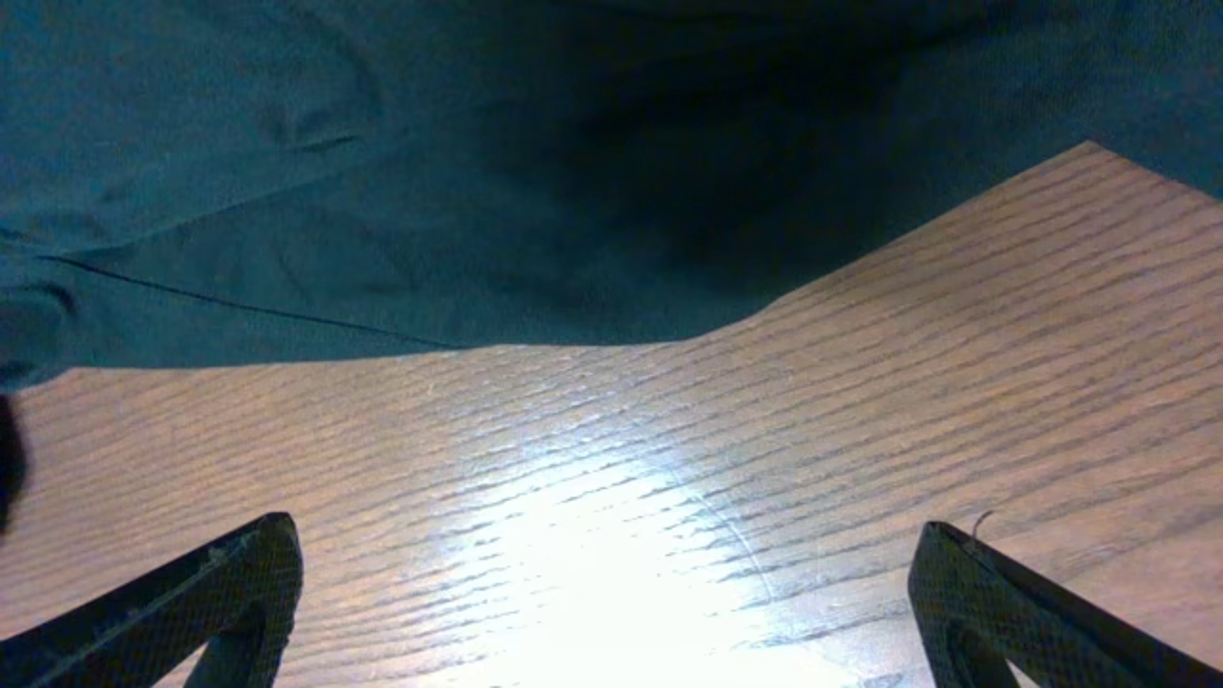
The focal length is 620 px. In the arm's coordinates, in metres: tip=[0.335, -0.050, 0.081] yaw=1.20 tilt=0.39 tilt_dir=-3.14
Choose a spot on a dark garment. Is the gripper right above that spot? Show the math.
Dark garment: pixel (341, 178)
Where the gripper would land: (652, 438)
Error right in the image ~ -0.098 m
Error up in the image ~ 0.079 m
Image right, in the arm's axes = (cos(yaw), sin(yaw)) = (cos(1.20), sin(1.20)) = (0.362, 0.932)
Image up, in the arm's axes = (-sin(yaw), cos(yaw)) = (-0.932, 0.362)
Move = error right * image right + error up * image up = -0.098 * (0.362, 0.932) + 0.079 * (-0.932, 0.362) = (-0.109, -0.063) m
Goal = tip + move = (0.335, -0.050) + (-0.109, -0.063) = (0.226, -0.113) m
Length of the move = sqrt((-0.109)**2 + (-0.063)**2) = 0.126 m
Lined up (within 0.02 m)? 0.126 >= 0.02, so no
